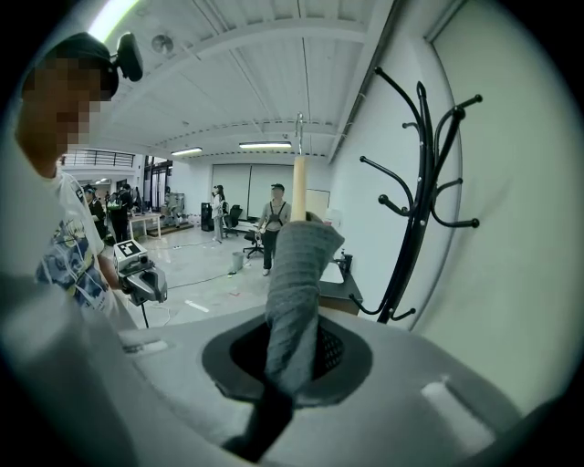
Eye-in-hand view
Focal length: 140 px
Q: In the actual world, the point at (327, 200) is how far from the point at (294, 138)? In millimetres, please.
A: 1955
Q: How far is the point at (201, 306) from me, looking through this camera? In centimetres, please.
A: 143.2
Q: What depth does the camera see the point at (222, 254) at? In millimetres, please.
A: 2998
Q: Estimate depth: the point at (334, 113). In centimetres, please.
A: 179.7
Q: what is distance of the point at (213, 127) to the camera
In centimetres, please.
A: 238.4
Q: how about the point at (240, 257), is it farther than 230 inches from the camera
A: no
